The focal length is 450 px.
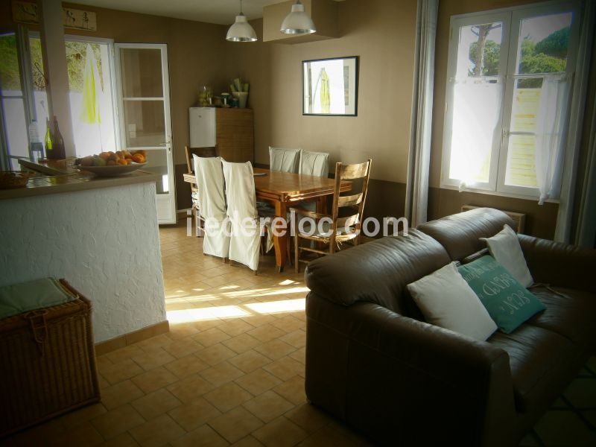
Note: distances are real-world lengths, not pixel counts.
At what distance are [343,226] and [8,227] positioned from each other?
260cm

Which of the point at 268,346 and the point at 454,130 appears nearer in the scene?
the point at 268,346

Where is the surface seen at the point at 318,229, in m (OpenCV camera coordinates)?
(0.19, 0.06, 4.13)

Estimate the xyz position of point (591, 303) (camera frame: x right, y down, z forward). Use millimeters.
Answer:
(1658, 452, 2562)

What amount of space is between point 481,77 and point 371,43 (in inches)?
52.4

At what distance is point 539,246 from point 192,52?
16.4 ft

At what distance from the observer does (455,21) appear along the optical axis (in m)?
4.01

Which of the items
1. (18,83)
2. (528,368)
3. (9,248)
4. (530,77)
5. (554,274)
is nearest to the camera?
(528,368)

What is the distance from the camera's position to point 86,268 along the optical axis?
104 inches

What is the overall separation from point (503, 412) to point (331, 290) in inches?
31.1

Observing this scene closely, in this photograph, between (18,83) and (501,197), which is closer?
(501,197)

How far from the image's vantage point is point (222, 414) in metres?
2.25

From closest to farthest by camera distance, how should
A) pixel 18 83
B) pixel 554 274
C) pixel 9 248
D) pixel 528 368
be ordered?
1. pixel 528 368
2. pixel 9 248
3. pixel 554 274
4. pixel 18 83

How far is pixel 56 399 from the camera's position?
2211 millimetres

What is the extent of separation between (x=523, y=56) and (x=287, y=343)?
2904 mm

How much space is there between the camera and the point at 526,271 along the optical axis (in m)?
2.77

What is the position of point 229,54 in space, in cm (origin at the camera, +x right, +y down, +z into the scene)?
(-97, -239, 644)

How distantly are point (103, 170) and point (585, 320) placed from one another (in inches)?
110

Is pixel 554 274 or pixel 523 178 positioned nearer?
pixel 554 274

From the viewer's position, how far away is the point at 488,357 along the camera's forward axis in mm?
1540

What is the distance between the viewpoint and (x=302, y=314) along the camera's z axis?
3.39m

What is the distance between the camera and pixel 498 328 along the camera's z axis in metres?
2.23

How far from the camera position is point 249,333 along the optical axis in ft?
10.1
